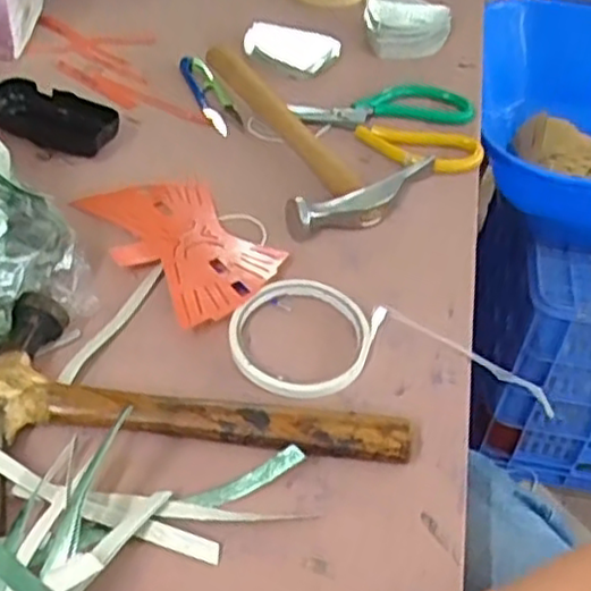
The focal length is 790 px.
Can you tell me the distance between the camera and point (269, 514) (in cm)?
40.7

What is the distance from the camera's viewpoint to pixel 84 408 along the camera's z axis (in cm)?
42.7

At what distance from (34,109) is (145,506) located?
1.248 ft

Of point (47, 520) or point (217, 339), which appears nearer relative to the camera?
point (47, 520)

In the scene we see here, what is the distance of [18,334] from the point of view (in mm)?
453

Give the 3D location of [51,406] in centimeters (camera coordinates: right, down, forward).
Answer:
(-13.2, 6.0, 42.6)

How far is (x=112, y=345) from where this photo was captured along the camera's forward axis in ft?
1.590

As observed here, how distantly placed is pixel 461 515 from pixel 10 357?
0.260 metres

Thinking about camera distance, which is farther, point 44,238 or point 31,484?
point 44,238

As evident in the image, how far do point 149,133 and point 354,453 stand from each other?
0.354 metres

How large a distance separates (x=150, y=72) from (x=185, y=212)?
8.40 inches

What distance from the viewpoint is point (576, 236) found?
3.512ft

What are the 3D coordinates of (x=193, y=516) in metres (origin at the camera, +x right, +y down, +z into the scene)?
(-0.052, 0.113, 0.401)

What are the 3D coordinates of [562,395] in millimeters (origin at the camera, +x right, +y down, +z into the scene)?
(392, 147, 1148)

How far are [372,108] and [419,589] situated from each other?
435 mm

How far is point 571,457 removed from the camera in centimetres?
122.5

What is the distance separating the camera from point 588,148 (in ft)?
3.652

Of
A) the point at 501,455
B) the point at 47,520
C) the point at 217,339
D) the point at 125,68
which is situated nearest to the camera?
the point at 47,520

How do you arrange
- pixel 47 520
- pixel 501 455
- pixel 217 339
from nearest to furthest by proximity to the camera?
pixel 47 520 → pixel 217 339 → pixel 501 455

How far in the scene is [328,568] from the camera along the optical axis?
1.280ft

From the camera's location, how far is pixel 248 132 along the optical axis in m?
0.662

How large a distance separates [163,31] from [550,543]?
0.571 m

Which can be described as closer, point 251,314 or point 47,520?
point 47,520
